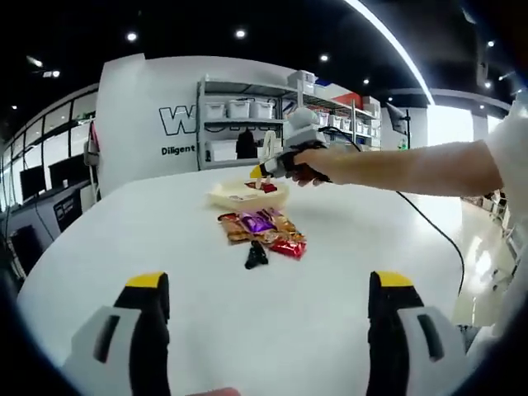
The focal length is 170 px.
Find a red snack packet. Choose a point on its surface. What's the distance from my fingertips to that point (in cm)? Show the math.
Where the fingertips would meet: pixel (264, 265), depth ≈ 12.4 cm
Red snack packet: pixel (290, 247), depth ≈ 22.3 cm
Forward = object depth - fingertip depth = 22.3 - 12.4 = 9.9 cm
Right of the fingertips ≈ 3.3 cm
Down from the fingertips ≈ 1.5 cm
Distance = √(forward² + right² + down²) = √(9.9² + 3.3² + 1.5²) = 10.5 cm
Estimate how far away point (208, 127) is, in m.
2.395
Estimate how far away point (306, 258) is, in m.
0.214
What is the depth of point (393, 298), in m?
0.062
